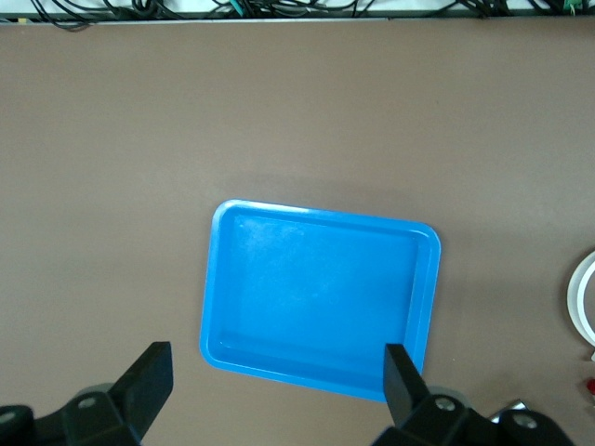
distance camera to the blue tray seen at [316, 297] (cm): 55
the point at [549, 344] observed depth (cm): 51
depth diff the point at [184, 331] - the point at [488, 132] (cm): 8
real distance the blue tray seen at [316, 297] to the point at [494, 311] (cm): 26
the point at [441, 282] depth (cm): 53
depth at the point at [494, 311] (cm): 52
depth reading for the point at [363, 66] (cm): 53
